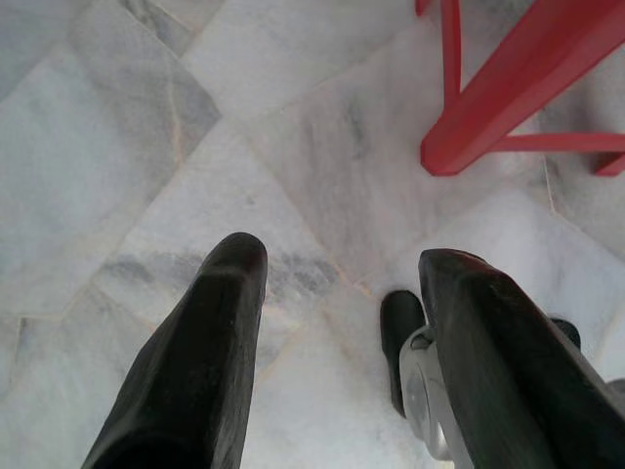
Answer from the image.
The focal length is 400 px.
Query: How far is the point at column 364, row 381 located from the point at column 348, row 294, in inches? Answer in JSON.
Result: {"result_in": 5.5}
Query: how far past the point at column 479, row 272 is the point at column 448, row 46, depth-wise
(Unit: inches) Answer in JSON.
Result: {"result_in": 19.6}
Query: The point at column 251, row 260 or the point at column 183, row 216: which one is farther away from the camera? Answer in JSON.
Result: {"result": "point at column 183, row 216"}
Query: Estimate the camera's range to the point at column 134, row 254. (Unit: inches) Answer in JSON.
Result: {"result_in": 26.7}
